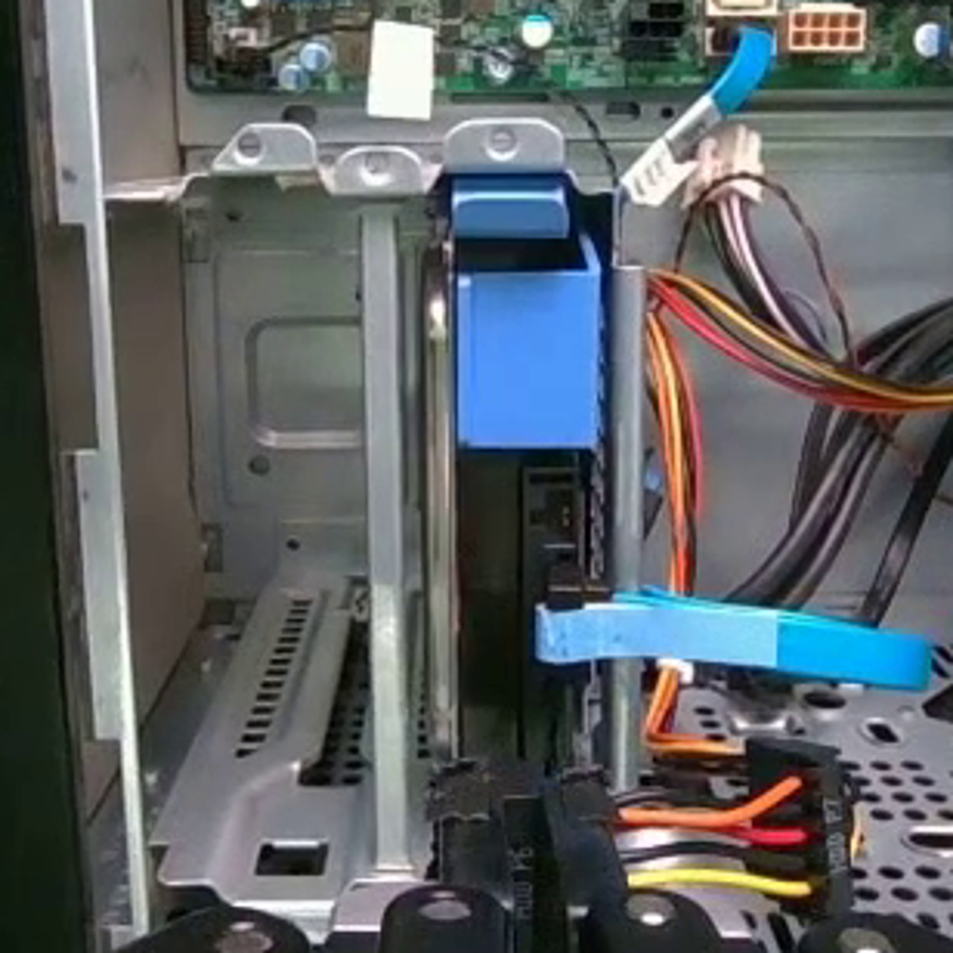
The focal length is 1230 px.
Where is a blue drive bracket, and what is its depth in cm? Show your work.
Location: (648, 623)
Opposite edges: (539, 623), (931, 651)
Size in the image = √((931 − 539)² + (651 − 623)²) = 393 px
Physical size ≈ 6.0 cm
Distance from the camera = focal length × physical size / size in the image = 1230 × 6.0 / 393 = 18.8 cm
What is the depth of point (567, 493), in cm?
18.9
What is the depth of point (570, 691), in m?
0.196
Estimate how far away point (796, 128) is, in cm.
31.8
